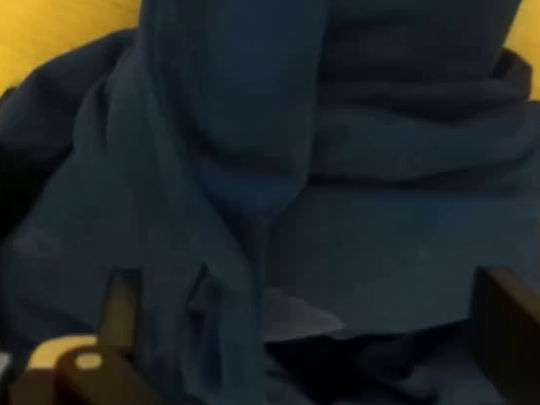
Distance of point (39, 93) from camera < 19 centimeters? no
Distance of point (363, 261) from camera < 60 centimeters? yes
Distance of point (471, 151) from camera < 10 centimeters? no
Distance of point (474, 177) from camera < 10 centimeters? no
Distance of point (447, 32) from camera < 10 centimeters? no
